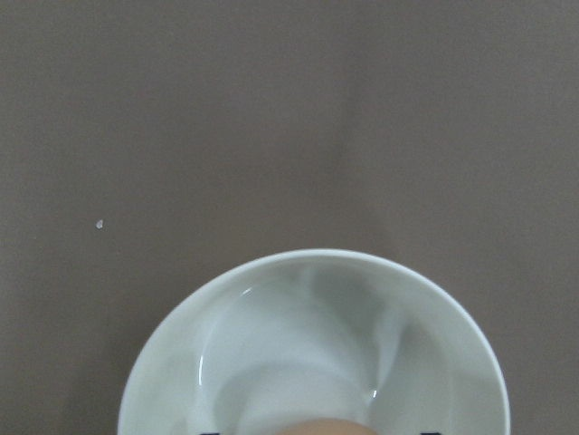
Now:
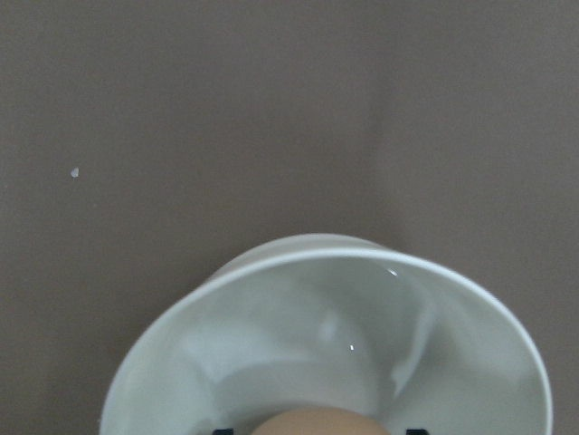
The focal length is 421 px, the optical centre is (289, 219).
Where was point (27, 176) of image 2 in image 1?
[55, 228]
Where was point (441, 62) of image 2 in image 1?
[433, 116]
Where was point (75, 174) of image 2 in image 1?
[100, 225]
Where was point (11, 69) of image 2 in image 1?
[40, 131]
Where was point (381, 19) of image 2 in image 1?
[378, 79]
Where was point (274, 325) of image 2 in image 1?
[286, 361]
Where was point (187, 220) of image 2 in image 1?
[204, 265]
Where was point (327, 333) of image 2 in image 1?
[335, 367]
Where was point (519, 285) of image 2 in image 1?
[511, 317]
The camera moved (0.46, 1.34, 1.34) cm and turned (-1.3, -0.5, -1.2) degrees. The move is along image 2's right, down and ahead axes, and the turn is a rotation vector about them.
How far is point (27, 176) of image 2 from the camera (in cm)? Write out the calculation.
Same point in image 1: (55, 228)
Lens distortion: small
Without the rotation = (55, 228) rotated by (1.3, 0.5, 1.2) degrees = (60, 214)
Shift in y = 214 − 176 = 38 px
Pixels from centre = 214 − 219 = -5 px
Depth = (focal length × move down − pixels from centre × move ahead) ÷ shift = (421 × 1.34 − (-5) × 1.34) ÷ 38 = (564.14 − (-6.7)) ÷ 38 = 570.84 ÷ 38 = 15.0 cm
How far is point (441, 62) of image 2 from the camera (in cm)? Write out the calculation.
Same point in image 1: (433, 116)
Lens distortion: small
Without the rotation = (433, 116) rotated by (1.3, 0.5, 1.2) degrees = (440, 109)
Shift in y = 109 − 62 = 47 px
Pixels from centre = 109 − 219 = -110 px
Depth = (focal length × move down − pixels from centre × move ahead) ÷ shift = (421 × 1.34 − (-110) × 1.34) ÷ 47 = (564.14 − (-147.4)) ÷ 47 = 711.54 ÷ 47 = 15.1 cm
